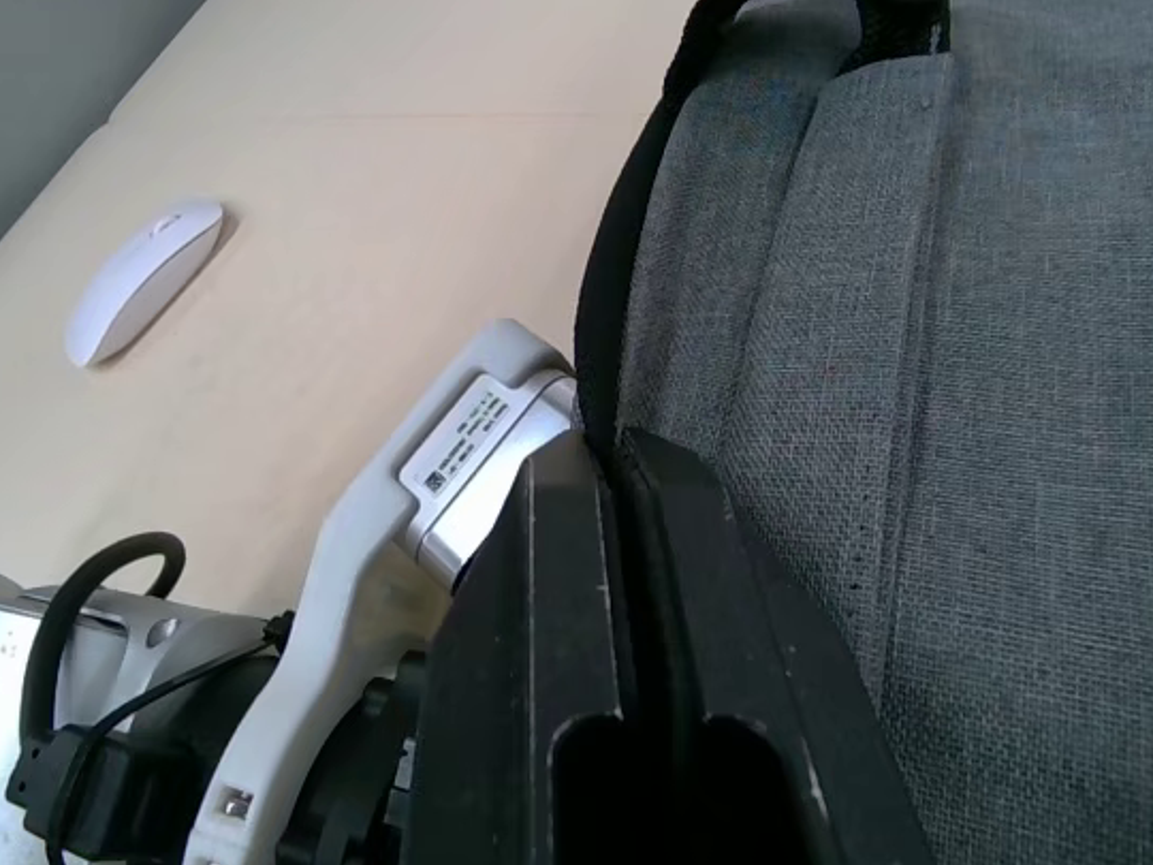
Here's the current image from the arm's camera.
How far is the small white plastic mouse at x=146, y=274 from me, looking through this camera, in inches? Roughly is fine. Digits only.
17
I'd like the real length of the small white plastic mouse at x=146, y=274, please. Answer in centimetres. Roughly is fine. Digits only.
11
